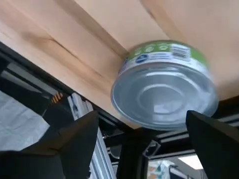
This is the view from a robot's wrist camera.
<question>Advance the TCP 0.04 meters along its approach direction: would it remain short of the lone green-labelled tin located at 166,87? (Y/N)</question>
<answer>N</answer>
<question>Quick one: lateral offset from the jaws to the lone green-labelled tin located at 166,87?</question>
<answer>For the lone green-labelled tin located at 166,87: 1.8 centimeters right.</answer>
